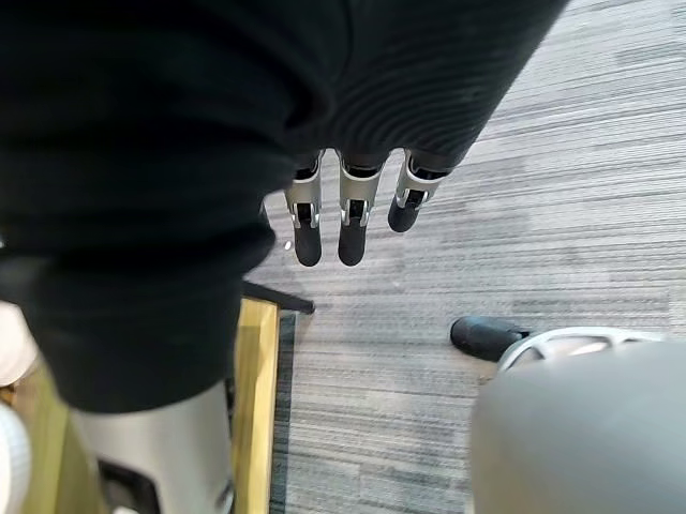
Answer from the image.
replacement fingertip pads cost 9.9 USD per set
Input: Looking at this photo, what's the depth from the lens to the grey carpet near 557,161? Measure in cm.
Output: 52 cm.
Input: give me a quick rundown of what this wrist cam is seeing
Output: The view looks down at a grey, streaky carpet, with a large dark sleeve-like part and three metal fingers with black tips at the top. A wooden edge and some white rounded items are at the lower left. A blurry pale grey shape fills the lower right, with a white piece and a dark rounded end sticking out behind it.
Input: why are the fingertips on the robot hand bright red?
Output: They aren't red, the fingertips are black.
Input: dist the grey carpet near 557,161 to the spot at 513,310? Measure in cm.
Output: 25 cm.
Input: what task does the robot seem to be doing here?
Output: Unclear, the visible fingers aren't holding anything
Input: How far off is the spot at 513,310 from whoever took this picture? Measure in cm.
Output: 50 cm.
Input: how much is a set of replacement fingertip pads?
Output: 9.9 USD
